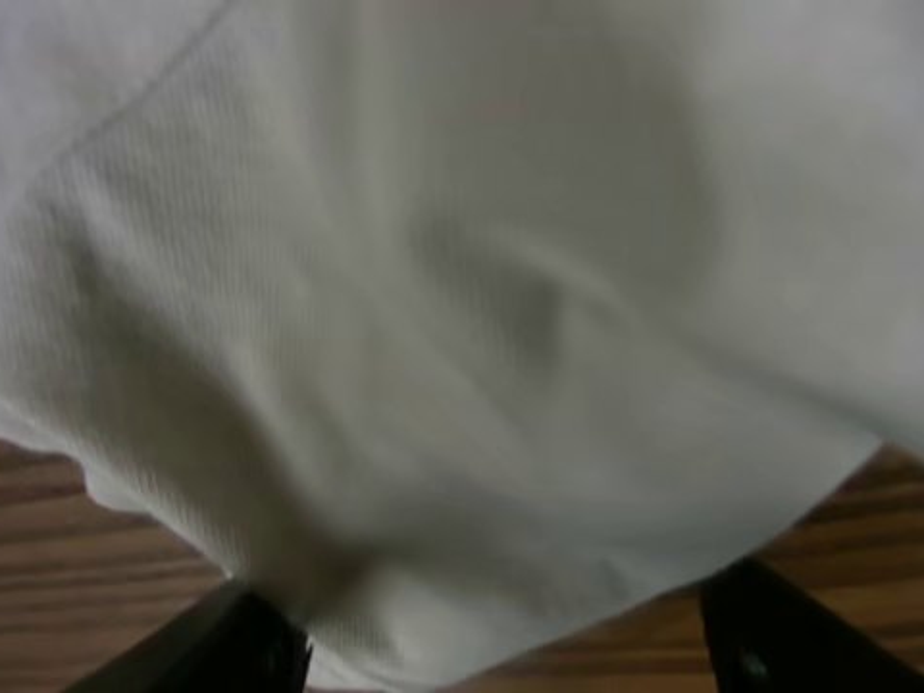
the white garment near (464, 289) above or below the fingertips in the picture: above
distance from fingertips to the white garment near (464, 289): 48 mm
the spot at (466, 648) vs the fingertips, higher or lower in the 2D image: lower
